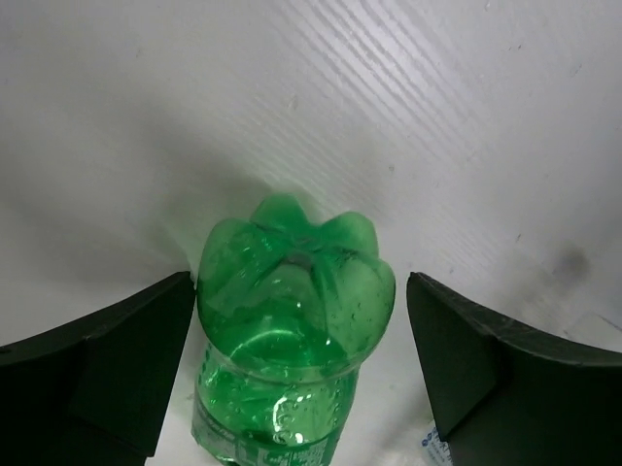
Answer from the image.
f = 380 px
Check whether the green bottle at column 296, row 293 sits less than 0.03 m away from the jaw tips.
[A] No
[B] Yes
[A]
